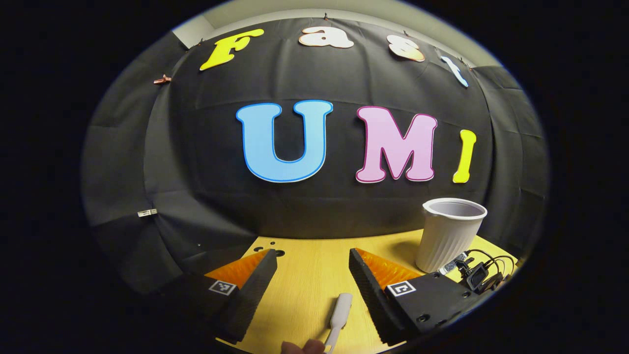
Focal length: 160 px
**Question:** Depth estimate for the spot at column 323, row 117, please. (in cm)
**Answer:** approx. 45.7cm

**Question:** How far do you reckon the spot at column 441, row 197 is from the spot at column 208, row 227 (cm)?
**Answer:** approx. 109.4cm

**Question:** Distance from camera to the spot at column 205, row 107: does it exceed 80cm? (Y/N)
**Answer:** N

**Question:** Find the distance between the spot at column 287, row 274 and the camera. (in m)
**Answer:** approx. 0.412m

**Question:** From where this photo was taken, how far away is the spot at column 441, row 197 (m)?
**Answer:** approx. 0.554m

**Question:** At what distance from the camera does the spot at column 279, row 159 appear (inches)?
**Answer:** approx. 19.4in

